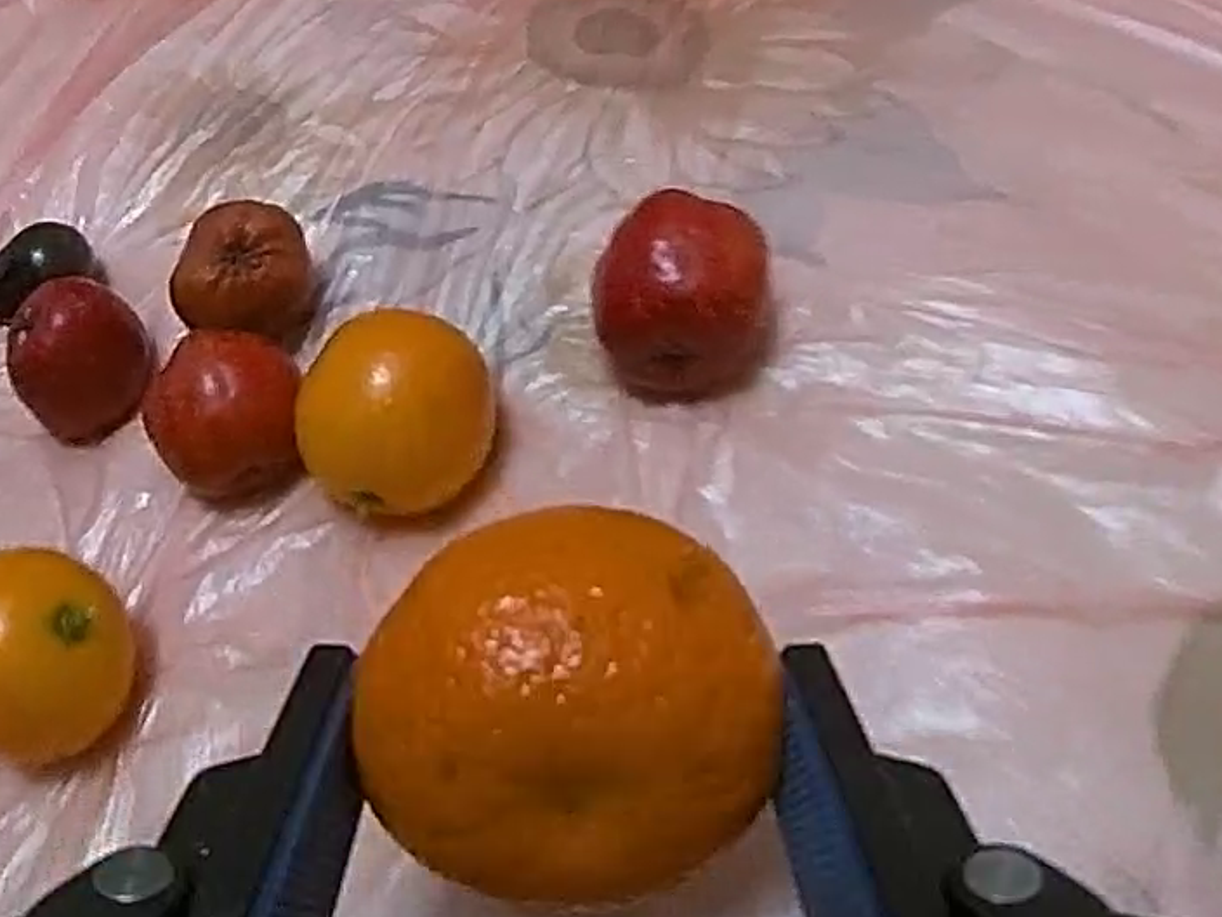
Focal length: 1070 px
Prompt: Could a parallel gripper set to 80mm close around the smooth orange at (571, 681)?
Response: Yes.

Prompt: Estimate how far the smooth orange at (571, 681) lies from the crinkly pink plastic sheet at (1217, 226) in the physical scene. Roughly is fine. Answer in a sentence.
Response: The real-world distance between the crinkly pink plastic sheet at (1217, 226) and the smooth orange at (571, 681) is approximately 19cm.

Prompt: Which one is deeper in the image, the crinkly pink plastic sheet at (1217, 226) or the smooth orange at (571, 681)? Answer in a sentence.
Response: Comparing the crinkly pink plastic sheet at (1217, 226) and the smooth orange at (571, 681), the more distant object is the crinkly pink plastic sheet.

